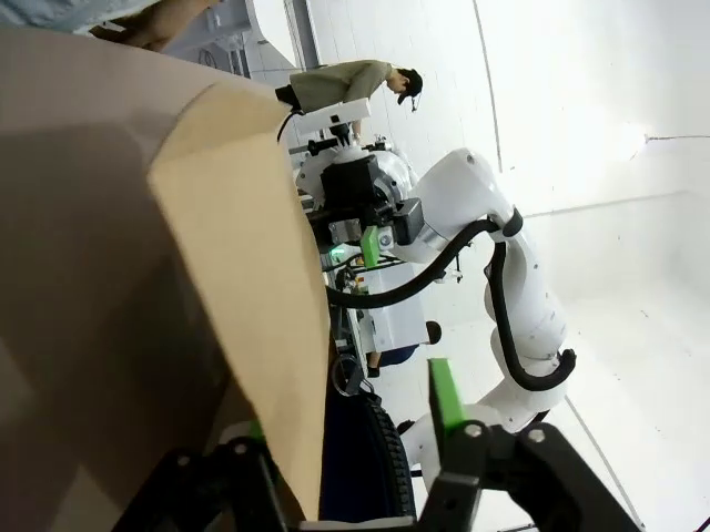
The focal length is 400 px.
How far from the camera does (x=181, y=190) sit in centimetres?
11.7

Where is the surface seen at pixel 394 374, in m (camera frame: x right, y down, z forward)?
(0.353, 0.943, 3.616)

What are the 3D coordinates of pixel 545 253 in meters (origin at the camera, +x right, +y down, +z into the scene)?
(2.100, -0.206, 4.132)

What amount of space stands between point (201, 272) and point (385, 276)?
8.573 feet

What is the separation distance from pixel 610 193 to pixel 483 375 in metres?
2.529

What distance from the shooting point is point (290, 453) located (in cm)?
15.3

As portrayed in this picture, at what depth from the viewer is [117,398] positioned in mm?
162

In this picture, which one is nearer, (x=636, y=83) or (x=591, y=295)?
(x=636, y=83)

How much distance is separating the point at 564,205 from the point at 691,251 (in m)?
2.056

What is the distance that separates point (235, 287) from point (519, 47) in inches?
165.36

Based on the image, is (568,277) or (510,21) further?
(568,277)

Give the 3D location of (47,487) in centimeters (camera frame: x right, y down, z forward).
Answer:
(-11.3, 7.9, 10.0)

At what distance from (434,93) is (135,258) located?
12.645 ft

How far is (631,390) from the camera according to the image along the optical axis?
112.59 inches

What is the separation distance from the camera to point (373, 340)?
8.443ft

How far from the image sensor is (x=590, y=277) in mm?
4220

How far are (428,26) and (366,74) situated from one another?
186.5 centimetres

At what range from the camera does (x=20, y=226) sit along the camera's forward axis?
0.379 ft

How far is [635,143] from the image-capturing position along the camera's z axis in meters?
2.620

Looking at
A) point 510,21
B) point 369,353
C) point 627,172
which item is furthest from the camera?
point 627,172

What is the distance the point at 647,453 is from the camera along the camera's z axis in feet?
7.416

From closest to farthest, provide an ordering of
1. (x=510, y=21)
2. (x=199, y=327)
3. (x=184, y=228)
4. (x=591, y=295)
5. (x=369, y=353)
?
(x=184, y=228)
(x=199, y=327)
(x=369, y=353)
(x=510, y=21)
(x=591, y=295)

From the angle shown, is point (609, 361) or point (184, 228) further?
point (609, 361)
